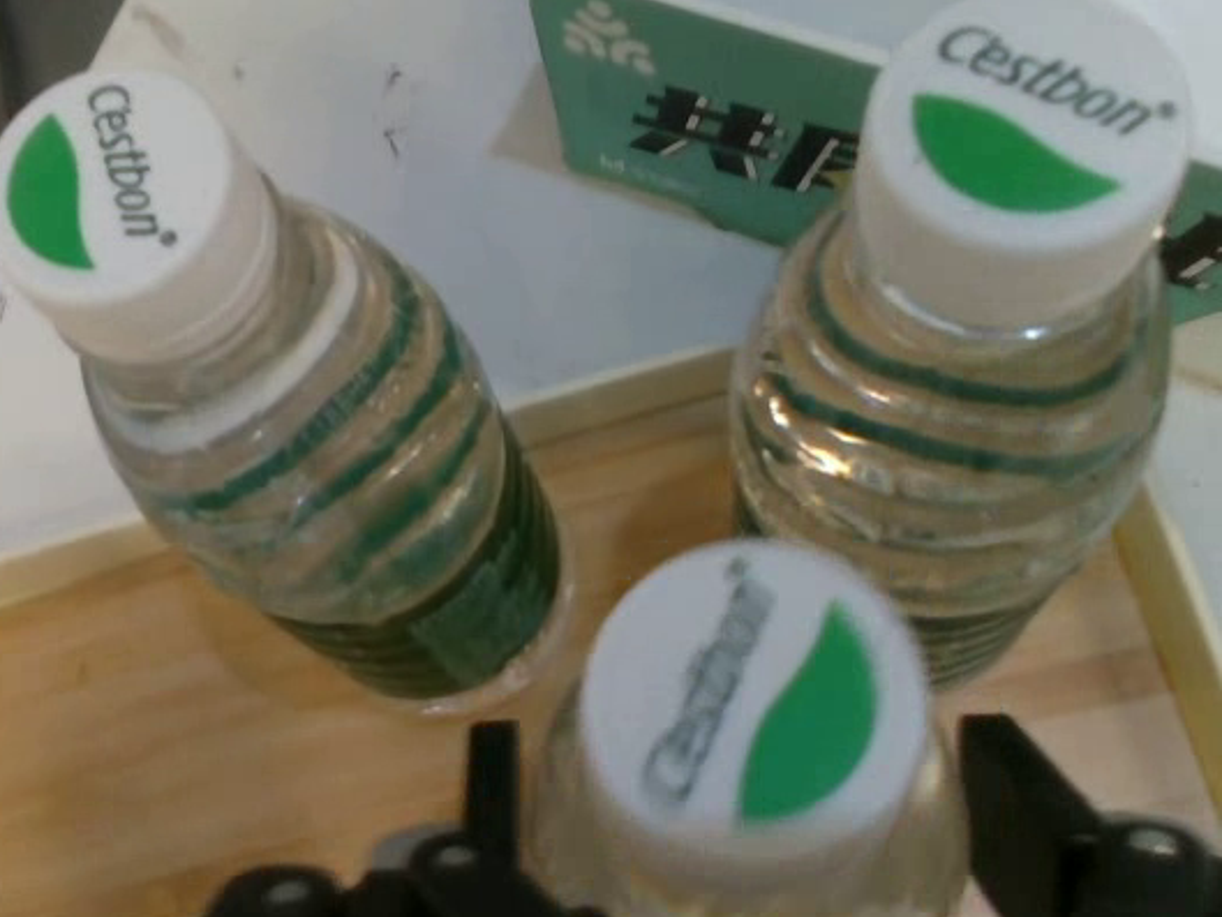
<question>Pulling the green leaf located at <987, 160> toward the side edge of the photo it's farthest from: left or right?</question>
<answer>left</answer>
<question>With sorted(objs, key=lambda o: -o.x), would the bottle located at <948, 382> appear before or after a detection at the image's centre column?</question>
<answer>before</answer>
